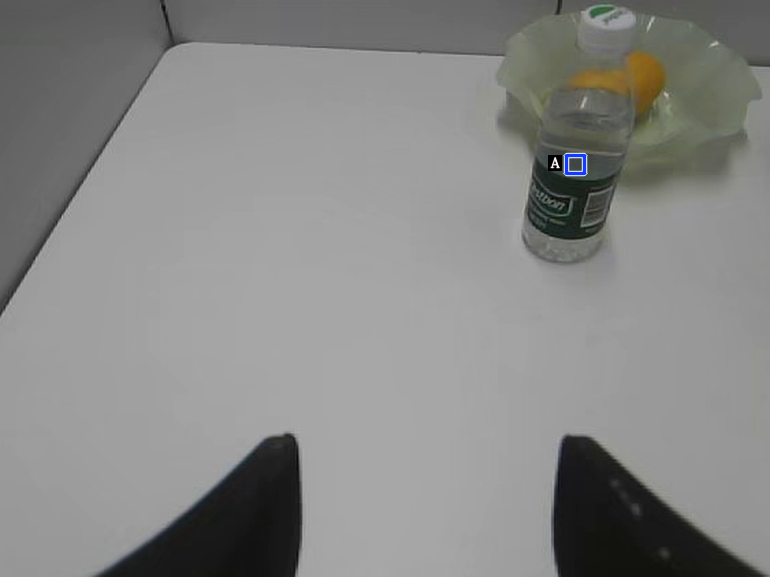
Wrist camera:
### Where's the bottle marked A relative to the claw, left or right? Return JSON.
{"value": "right"}

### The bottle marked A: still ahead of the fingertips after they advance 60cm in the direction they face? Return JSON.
{"value": false}

